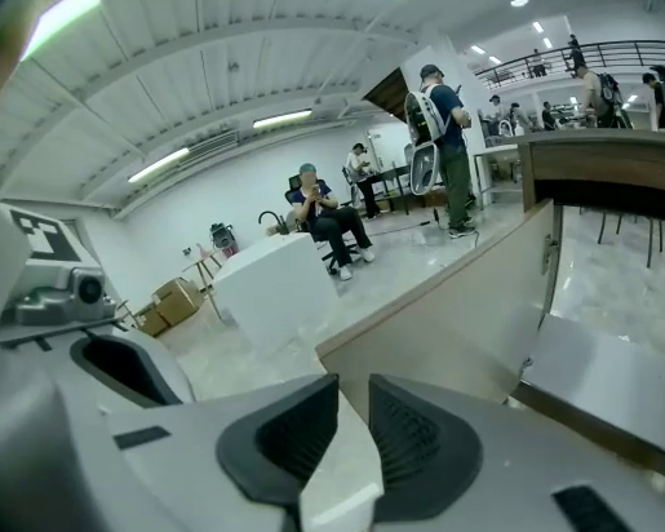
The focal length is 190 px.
Q1. At what distance from the camera does the point at (366, 205) appear, in cm? Return JSON.
A1. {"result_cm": 390}

Q2. Does the point at (187, 326) fall at a range of less than 400 centimeters from the camera? Return JSON.
A2. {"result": true}

Q3. Is the point at (257, 125) less than 200 centimeters out from the lens? Return JSON.
A3. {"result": false}

Q4. What's the camera-distance offset of the point at (279, 105) beyond the point at (491, 134), in cm? Return JSON.
A4. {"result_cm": 93}

Q5. depth of the point at (195, 220)
Answer in cm. Return JSON.
A5. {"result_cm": 374}

Q6. Say the depth of the point at (230, 155). Answer in cm. Return JSON.
A6. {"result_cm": 368}

Q7. Could you work out the distance between the point at (257, 125) and the point at (230, 155), in cm? Return JSON.
A7. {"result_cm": 92}

